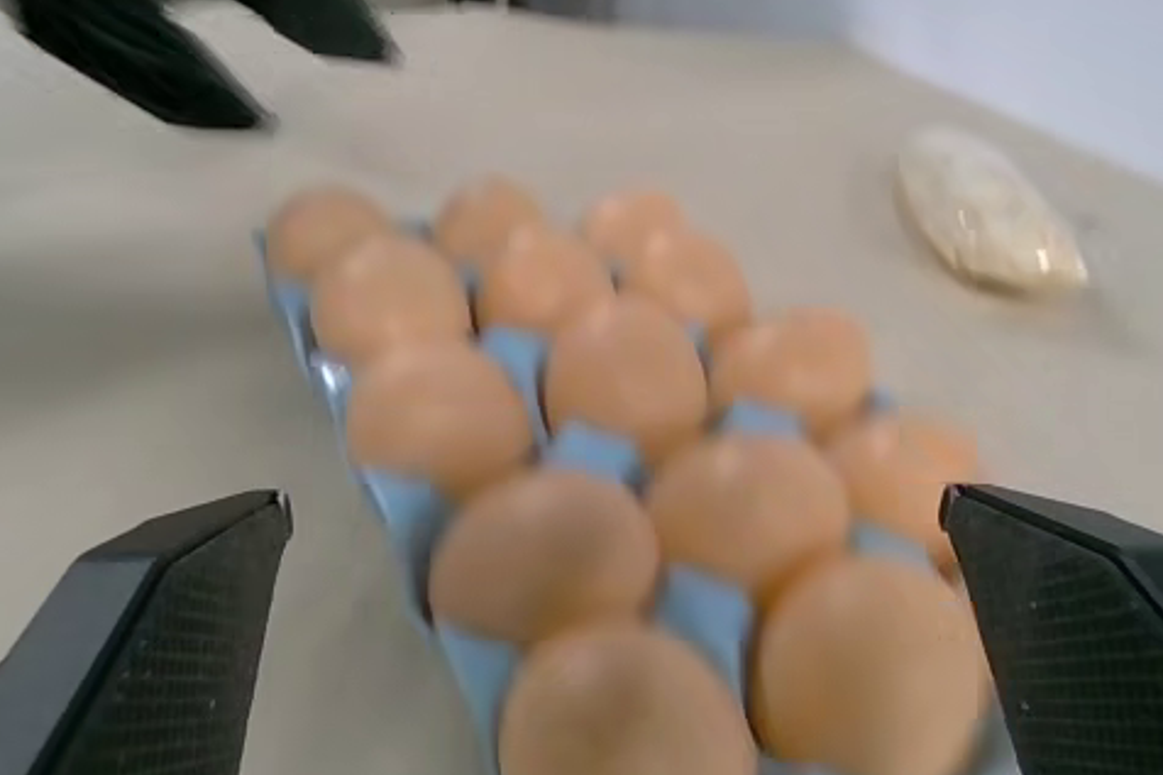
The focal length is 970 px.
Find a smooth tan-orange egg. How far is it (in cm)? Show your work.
Location: (550, 548)
Opposite edges: (428, 590), (647, 522)
Apparent span = √((647 − 428)² + (590 − 522)²) = 229 px
Real span ≈ 4.5 cm
Distance from the camera = focal length × real span / apparent span = 970 × 4.5 / 229 = 19.1 cm
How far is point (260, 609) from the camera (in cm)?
9.4
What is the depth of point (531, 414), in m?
0.238
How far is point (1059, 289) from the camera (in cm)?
42.9
